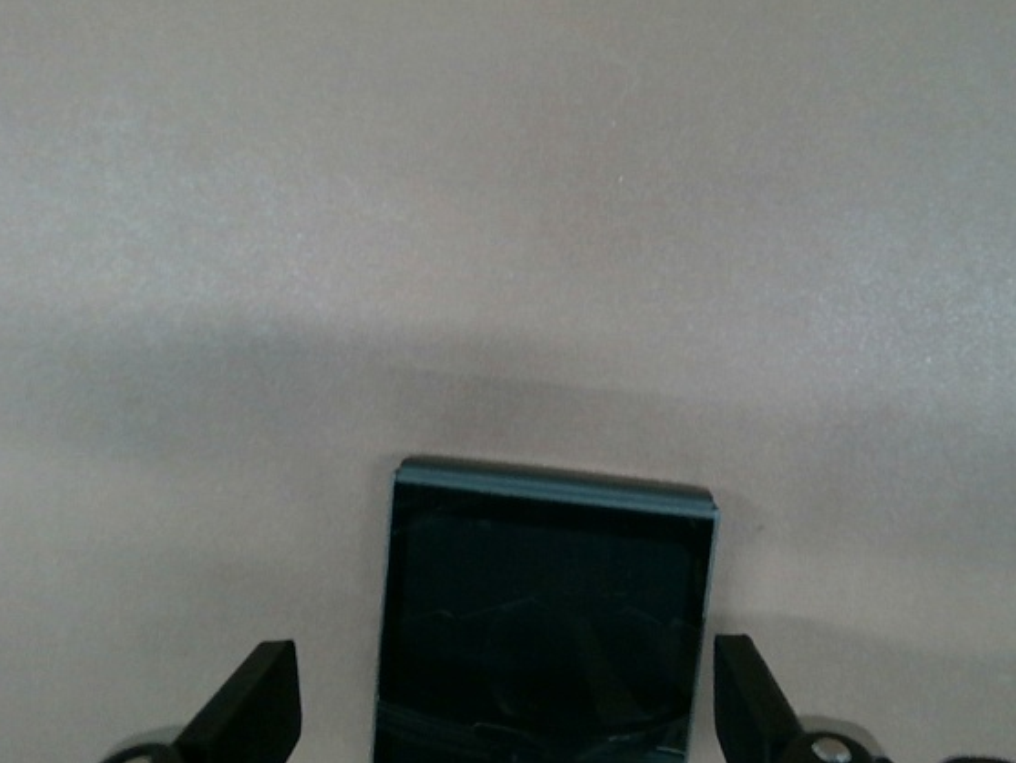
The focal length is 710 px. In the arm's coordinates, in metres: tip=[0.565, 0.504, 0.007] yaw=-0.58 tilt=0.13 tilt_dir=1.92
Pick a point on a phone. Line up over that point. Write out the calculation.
Phone: at (546, 656)
Going straight down, the gripper lands at: (507, 650)
Gap right in the picture ≈ 0.010 m
Gap up in the picture ≈ 0.002 m
Picture right, in the arm's axes = (cos(yaw), sin(yaw)) = (cos(-0.58), sin(-0.58)) = (0.836, -0.548)
Picture up, in the arm's axes = (-sin(yaw), cos(yaw)) = (0.548, 0.836)
Move = gap right × picture right + gap up × picture up = 0.010 × (0.836, -0.548) + 0.002 × (0.548, 0.836) = (0.009, -0.004) m
New position = tip + move = (0.565, 0.504) + (0.009, -0.004) = (0.574, 0.500) m
Length of the move = √(0.009² + (-0.004)²) = 0.010 m
Already lined up (within 0.02 m)? 0.010 < 0.02, so yes
